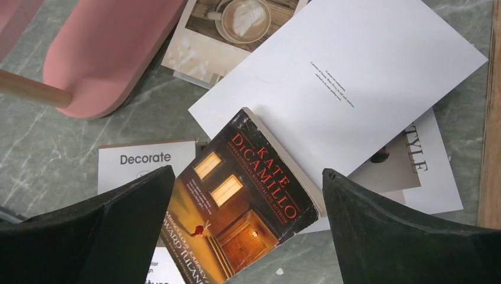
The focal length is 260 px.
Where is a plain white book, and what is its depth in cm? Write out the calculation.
Location: (348, 76)
Opposite edges: (287, 23), (385, 143)
Apparent size = sqrt((385 - 287)**2 + (143 - 23)**2) = 155 px
Real size ~ 17.2 cm
Depth = focal length * real size / apparent size = 260 * 17.2 / 155 = 28.9 cm
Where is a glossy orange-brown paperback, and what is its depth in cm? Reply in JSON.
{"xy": [242, 195], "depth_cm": 26.7}
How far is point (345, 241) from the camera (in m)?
0.11
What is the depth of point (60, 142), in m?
0.45
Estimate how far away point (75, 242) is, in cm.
7.1
